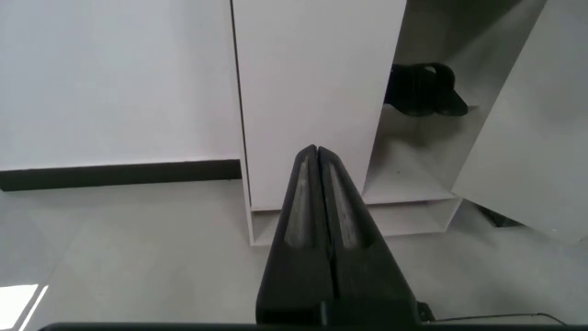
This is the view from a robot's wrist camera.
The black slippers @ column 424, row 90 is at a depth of 70.6 cm.
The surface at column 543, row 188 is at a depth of 66.0 cm.
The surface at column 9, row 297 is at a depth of 70.9 cm.
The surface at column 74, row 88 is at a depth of 80.0 cm.
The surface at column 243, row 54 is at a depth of 46.7 cm.
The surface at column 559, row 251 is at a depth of 90.0 cm.
